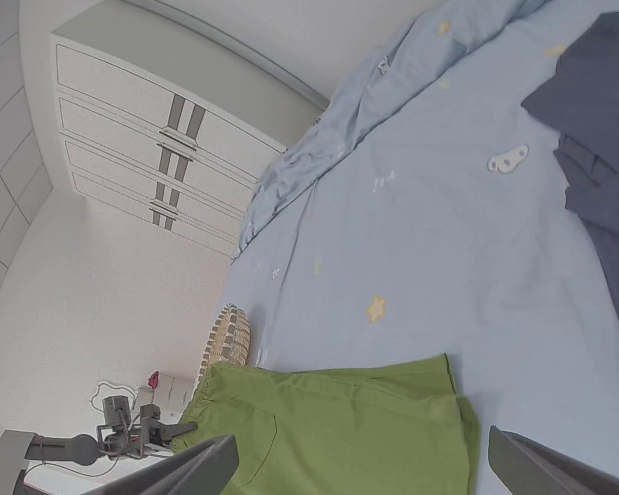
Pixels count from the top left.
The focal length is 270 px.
How far off is pixel (356,367) from whoever took this picture? Answer in centimeters. 30.7 cm
Distance between pixel (425,316) and pixel (319,203) please
Answer in centimeters. 48.2 cm
Estimate the real-world distance between pixel (356,367) and pixel (381,315). Answer in centimeters. 7.1 cm
Work out which of pixel (425,316) and pixel (146,388) is closer to the camera. pixel (425,316)
Give an estimate of the distance between pixel (138,172) and pixel (146,388). Answer in centimeters. 236.9 cm
Please report how much more distance separates the camera from pixel (149,237) than from pixel (381,315). Answer in centimeters. 218.0 cm
From the camera's point of view, which is nearer: pixel (138,172) or pixel (319,203)? pixel (319,203)
